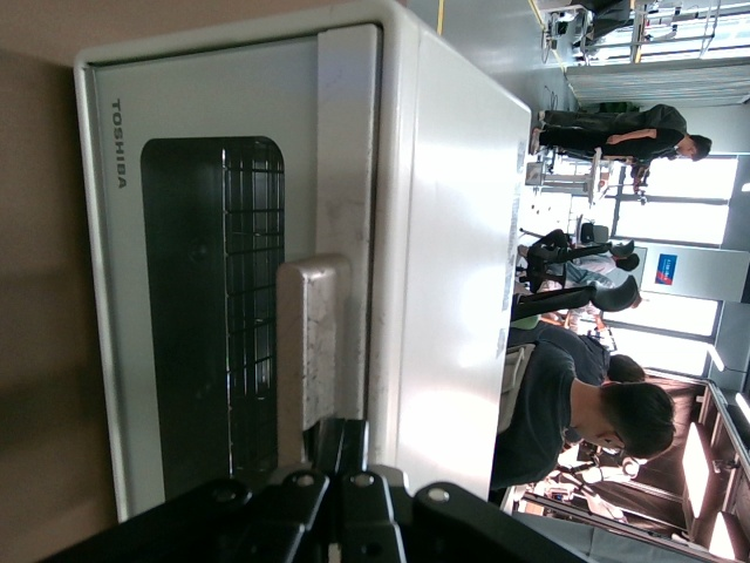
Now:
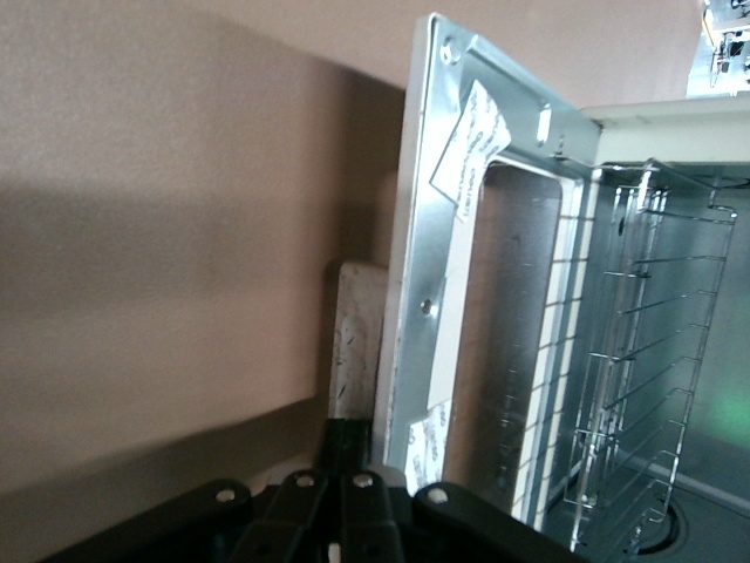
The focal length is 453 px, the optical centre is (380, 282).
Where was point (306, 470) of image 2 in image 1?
on the gripper
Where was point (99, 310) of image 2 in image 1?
out of view
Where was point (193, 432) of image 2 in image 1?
out of view
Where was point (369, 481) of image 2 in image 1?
on the gripper
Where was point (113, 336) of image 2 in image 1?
out of view
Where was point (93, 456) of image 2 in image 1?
out of view
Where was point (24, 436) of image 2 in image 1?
out of view
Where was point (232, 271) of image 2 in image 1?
out of view
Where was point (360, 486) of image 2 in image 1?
on the gripper
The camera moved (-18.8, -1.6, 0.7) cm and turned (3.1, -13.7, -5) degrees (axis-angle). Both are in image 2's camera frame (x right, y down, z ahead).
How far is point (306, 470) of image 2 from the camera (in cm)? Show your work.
Match in image 1: it moves with the camera, so can't triangulate
Estimated depth ≈ 11.1 cm
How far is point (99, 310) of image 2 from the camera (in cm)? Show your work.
Match in image 1: out of view, so can't triangulate
Estimated depth ≈ 11.7 cm
